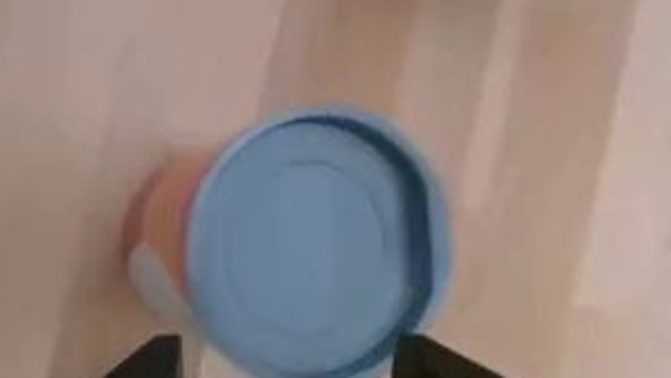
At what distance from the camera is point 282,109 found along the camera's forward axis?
249mm

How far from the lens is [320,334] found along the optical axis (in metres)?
0.162

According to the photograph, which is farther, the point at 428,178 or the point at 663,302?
the point at 663,302

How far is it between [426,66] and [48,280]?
153 mm

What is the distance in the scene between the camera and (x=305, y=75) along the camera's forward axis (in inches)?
9.97

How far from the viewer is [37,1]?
21.5 centimetres

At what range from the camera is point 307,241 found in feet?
0.538

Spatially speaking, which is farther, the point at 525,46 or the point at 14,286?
the point at 525,46

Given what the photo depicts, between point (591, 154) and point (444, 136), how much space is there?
66 millimetres

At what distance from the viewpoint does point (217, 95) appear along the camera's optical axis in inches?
9.41

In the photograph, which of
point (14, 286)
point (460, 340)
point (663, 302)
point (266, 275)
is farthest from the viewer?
point (663, 302)

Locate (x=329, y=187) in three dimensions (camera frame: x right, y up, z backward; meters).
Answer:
(-0.002, 0.000, -0.167)

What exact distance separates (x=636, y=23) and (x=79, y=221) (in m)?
0.233

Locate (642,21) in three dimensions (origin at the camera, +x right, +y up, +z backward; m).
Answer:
(0.120, 0.066, -0.319)

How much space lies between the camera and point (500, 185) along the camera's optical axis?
286 mm

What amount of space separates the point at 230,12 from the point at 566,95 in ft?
0.449

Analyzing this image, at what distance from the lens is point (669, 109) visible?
0.323 metres

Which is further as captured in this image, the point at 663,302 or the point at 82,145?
the point at 663,302

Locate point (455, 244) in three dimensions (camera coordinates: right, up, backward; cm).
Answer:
(4.3, -2.1, -27.6)

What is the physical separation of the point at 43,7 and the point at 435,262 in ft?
0.461

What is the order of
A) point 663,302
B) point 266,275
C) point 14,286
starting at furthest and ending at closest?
point 663,302 → point 14,286 → point 266,275

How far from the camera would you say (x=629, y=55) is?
0.315 meters
